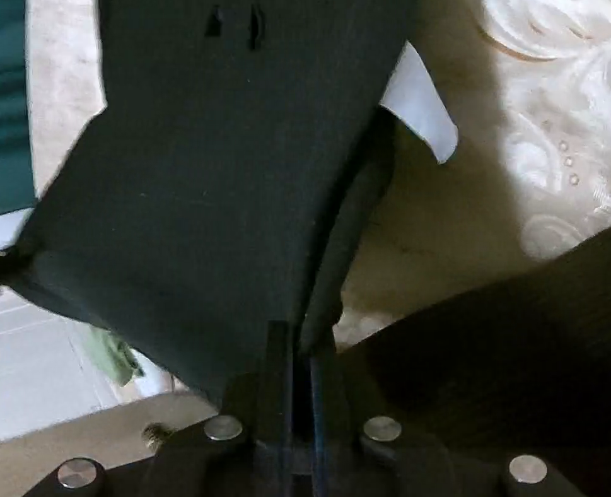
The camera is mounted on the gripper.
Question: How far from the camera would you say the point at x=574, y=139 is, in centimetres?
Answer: Estimated at 13.6 cm.

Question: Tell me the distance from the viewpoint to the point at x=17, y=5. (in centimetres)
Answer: I'd estimate 93.1 cm.

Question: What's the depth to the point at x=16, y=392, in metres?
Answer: Around 1.016 m.

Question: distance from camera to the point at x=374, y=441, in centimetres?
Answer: Somewhere near 6.6 cm.

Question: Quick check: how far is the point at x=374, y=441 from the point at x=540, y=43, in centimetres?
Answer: About 13.8 cm.

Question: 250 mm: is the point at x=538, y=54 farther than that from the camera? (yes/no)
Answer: no

